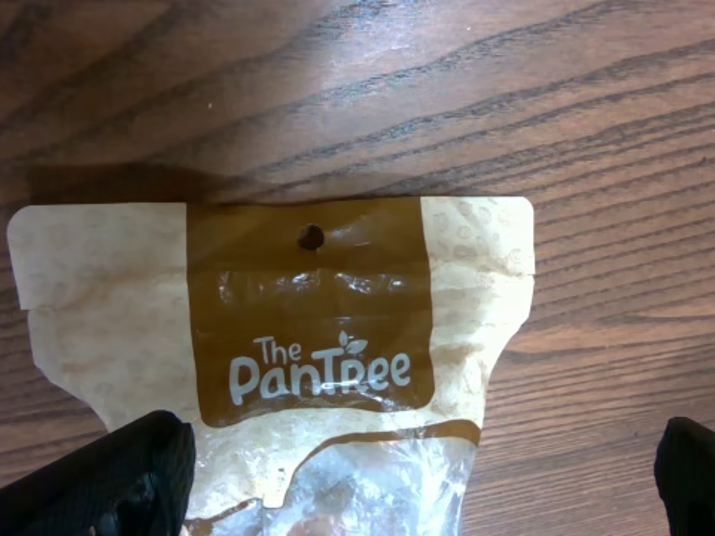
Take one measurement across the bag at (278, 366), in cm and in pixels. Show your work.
Actual size ~ 13.9 cm
Opposite edges: (40, 369), (493, 365)
Size in pixels = sqrt((493 - 40)**2 + (369 - 365)**2) = 453 px
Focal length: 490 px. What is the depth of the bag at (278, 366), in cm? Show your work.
Distance from the camera = focal length * actual size / size in pixels = 490 * 13.9 / 453 = 15.0 cm
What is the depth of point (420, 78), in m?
0.146
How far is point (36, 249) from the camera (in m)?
0.131
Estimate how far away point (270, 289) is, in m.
0.136
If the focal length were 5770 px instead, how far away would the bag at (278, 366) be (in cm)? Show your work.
Distance from the camera = focal length * actual size / size in pixels = 5770 * 13.9 / 453 = 177.0 cm
